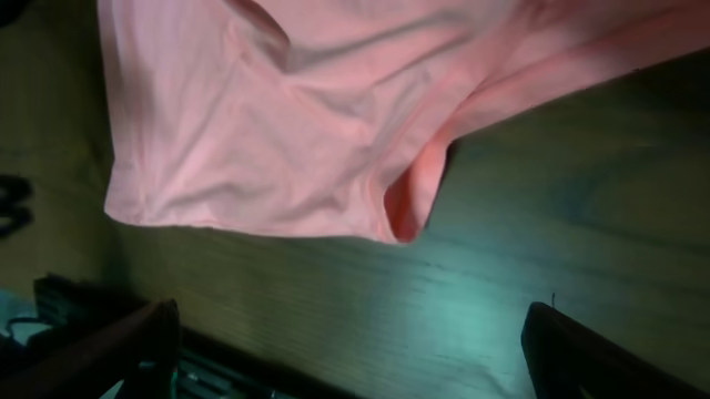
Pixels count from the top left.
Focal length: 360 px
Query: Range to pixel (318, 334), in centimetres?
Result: Looks like 29.8 centimetres.
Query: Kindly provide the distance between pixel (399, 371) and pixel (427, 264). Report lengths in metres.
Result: Estimated: 0.088 metres.
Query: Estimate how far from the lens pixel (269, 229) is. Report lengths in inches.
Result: It's roughly 12.0 inches from the lens.
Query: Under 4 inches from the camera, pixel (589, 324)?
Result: No.
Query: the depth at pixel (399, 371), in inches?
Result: The depth is 10.4 inches.
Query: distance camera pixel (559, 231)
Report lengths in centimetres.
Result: About 20.1 centimetres from the camera.
